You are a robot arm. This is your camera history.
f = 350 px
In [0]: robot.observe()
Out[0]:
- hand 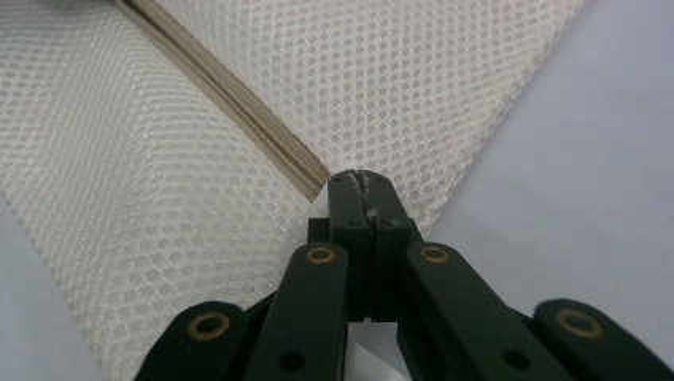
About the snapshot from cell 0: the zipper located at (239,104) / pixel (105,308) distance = 7.1 cm
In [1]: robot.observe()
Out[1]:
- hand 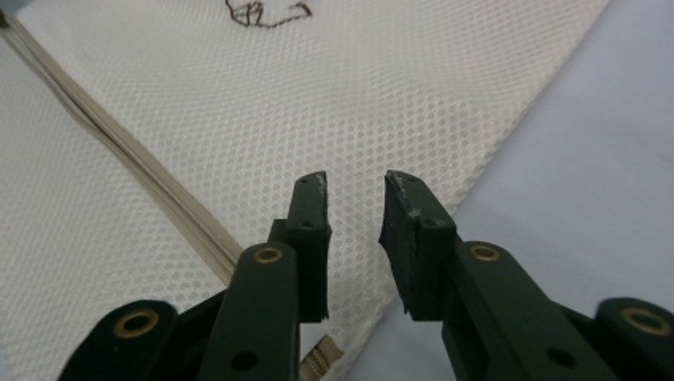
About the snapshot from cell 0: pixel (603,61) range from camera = 12.4 cm
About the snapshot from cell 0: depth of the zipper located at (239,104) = 11.6 cm
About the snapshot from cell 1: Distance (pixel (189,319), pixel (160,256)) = 8.0 cm
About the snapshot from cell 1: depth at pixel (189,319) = 6.1 cm
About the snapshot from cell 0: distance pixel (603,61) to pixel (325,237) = 12.2 cm
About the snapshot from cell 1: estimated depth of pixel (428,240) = 7.2 cm
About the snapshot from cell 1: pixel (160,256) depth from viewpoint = 13.0 cm
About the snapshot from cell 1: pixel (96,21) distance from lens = 22.5 cm
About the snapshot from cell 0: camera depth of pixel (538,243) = 10.4 cm
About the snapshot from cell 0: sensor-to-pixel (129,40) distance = 13.2 cm
